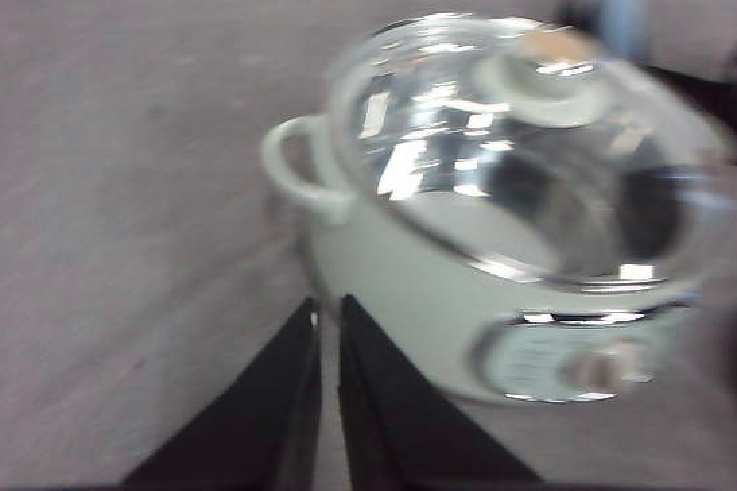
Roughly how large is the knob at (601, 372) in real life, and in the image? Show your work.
Real span ≈ 4.0 cm
Endpoints: (574, 384), (645, 354)
Apparent span = √((645 − 574)² + (384 − 354)²) = 77 px
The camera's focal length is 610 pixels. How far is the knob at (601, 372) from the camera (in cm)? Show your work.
Distance = focal length × real span ÷ apparent span = 610 × 4.0 ÷ 77 = 31.7 cm
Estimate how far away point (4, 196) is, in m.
0.465
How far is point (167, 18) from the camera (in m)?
0.673
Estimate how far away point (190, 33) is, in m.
0.657
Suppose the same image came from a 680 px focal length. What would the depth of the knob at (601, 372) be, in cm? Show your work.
Distance = focal length × real span ÷ apparent span = 680 × 4.0 ÷ 77 = 35.3 cm
